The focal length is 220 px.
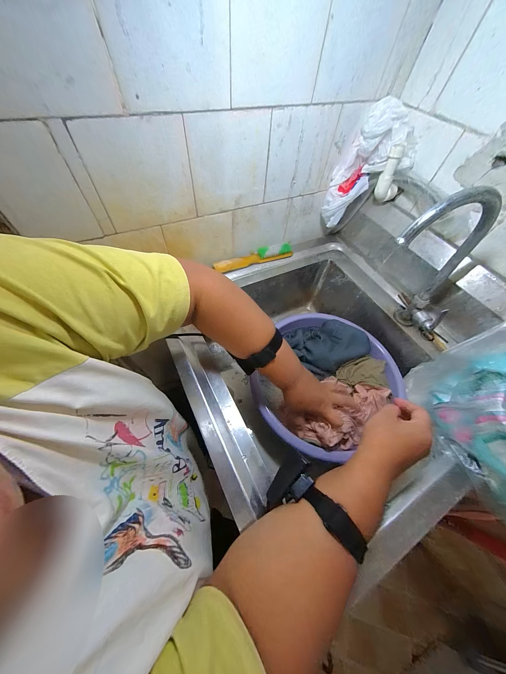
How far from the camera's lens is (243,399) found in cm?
57.5

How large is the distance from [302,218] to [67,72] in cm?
46.9

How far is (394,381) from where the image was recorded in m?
0.50

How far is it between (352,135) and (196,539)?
2.421ft

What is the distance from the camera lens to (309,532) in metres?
0.23

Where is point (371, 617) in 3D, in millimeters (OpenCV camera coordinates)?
(405, 962, 752)

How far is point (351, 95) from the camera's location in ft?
1.30

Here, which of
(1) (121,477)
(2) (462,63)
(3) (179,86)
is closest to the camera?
(1) (121,477)

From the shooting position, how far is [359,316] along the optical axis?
582mm

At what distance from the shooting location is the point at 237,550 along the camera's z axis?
25.3cm

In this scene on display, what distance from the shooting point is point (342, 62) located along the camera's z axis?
35.8 cm

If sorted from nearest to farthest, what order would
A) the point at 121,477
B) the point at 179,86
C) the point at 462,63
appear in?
the point at 121,477 → the point at 179,86 → the point at 462,63

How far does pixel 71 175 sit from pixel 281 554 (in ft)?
1.81

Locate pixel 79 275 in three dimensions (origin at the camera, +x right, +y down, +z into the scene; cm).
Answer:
(-15.3, -5.5, 19.3)

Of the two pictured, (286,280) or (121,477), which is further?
(286,280)

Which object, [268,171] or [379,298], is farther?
[379,298]

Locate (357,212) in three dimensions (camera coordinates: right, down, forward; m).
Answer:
(0.270, -0.319, 0.563)

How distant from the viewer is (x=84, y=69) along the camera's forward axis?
0.25m

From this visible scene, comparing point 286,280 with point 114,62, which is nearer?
point 114,62

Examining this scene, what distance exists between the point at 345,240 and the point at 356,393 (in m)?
0.42

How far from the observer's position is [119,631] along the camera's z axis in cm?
14.7

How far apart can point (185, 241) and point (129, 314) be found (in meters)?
0.29

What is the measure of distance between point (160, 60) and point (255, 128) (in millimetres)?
153
